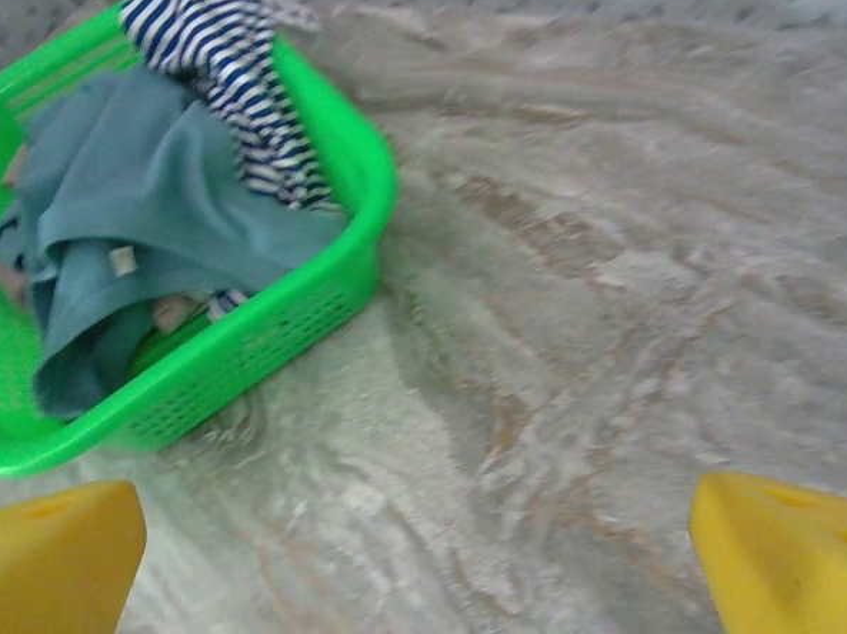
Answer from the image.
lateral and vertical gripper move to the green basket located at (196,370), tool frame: 4.1 in to the left, then 3.0 in down
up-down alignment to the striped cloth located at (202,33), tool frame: 2.8 in up
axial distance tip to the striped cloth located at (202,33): 13.1 in
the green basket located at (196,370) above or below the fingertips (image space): above
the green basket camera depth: 10.5 in
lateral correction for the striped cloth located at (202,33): left
